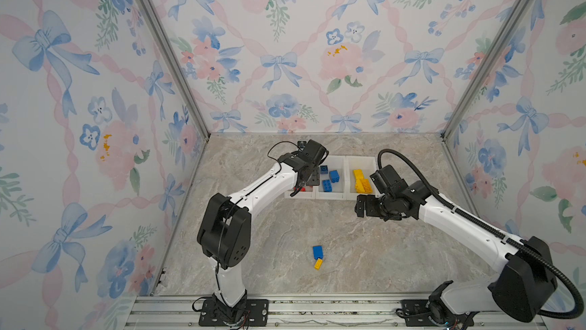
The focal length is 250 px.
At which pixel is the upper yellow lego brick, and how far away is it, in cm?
(359, 174), 106.0 cm
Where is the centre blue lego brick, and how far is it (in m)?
(318, 252), 0.870 m
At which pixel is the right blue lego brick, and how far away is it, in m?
(334, 174), 1.052 m
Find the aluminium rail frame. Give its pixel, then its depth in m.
(304, 323), 0.744 m
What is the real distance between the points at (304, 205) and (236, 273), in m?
0.442
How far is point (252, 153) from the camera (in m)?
1.163
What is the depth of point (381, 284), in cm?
81.0
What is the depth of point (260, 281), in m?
0.817
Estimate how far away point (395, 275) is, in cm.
82.9
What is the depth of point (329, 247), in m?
0.884
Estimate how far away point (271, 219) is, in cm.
95.5
